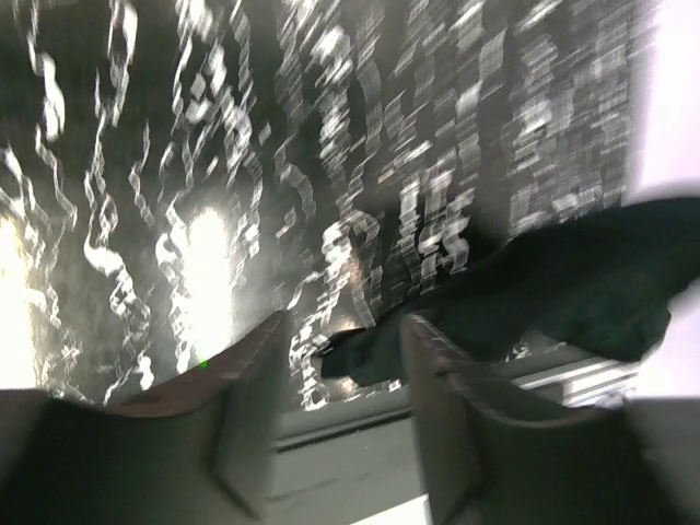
What is the distance between the camera and the spot at (365, 434)? approximately 50.9 cm
Say the depth of the spot at (67, 51). approximately 32.0 cm
Please tell me the depth of the spot at (81, 363) as seen from the camera. approximately 35.4 cm
What's the range from the camera to the spot at (176, 108)? approximately 36.2 cm
which one is more distant the spot at (133, 304) or the spot at (310, 401) the spot at (310, 401)
